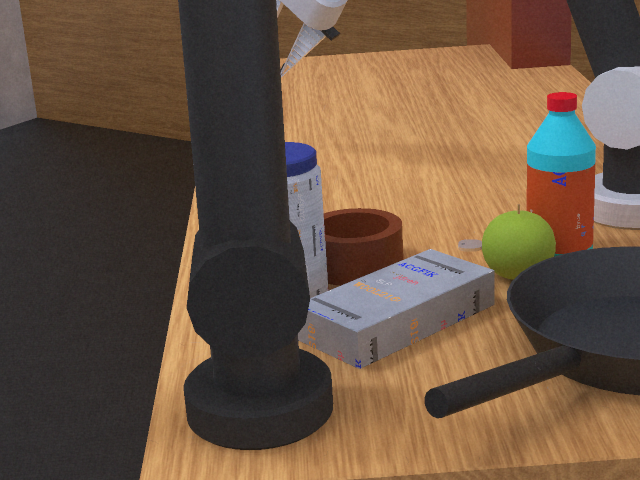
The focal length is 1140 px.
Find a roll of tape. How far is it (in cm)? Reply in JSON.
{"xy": [362, 250], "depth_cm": 116.6}
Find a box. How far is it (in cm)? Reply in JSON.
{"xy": [396, 307], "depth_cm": 103.6}
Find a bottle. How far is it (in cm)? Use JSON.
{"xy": [563, 175], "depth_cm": 115.6}
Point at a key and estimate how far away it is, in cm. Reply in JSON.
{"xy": [470, 245], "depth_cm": 125.4}
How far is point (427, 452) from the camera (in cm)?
87.7
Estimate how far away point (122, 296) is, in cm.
312.1
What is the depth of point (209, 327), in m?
0.86
